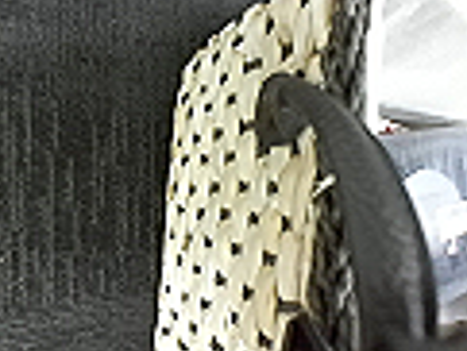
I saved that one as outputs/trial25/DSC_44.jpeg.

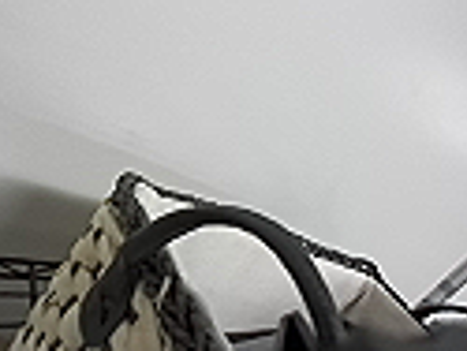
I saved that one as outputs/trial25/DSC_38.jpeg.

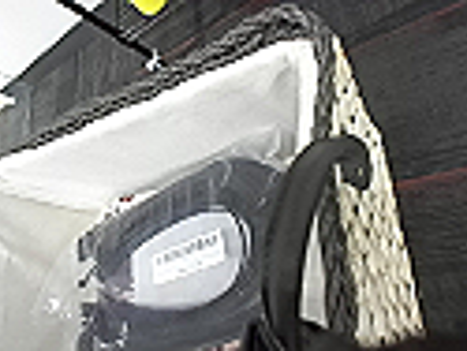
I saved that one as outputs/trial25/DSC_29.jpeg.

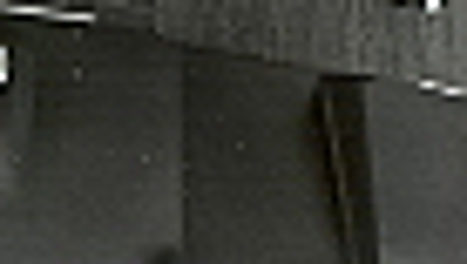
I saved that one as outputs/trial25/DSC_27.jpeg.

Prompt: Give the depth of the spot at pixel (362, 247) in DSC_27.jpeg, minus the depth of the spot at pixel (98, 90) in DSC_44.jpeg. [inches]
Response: 11.6 inches.

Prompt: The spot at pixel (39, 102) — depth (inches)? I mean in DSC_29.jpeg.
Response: About 66.1 inches.

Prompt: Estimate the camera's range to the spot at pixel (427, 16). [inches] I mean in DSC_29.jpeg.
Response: About 26.8 inches.

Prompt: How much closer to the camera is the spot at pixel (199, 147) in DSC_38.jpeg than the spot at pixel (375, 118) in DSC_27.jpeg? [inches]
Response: 7.9 inches.

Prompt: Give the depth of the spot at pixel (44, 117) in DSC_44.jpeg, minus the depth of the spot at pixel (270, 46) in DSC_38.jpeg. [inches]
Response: -4.2 inches.

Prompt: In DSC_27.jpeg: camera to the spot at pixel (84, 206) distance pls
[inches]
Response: About 17.2 inches.

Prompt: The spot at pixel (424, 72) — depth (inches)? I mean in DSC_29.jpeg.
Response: About 26.1 inches.

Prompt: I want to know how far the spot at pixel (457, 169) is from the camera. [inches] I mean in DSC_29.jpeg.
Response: About 23.6 inches.

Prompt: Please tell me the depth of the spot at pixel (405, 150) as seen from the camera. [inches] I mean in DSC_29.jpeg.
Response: About 25.7 inches.

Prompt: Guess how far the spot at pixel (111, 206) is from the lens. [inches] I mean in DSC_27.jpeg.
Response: About 17.6 inches.

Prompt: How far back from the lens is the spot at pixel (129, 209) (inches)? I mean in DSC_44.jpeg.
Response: About 11.6 inches.

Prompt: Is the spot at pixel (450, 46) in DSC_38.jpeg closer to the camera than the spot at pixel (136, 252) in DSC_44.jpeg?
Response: No.

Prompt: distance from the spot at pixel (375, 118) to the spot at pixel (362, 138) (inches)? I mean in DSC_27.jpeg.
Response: About 1.0 inches.

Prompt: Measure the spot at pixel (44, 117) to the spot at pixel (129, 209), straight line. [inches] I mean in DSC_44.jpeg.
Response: About 3.6 inches.

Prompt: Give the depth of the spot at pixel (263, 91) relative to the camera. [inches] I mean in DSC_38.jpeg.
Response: About 15.9 inches.

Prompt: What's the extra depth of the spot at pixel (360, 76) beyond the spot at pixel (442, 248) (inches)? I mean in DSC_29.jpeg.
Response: About 5.9 inches.

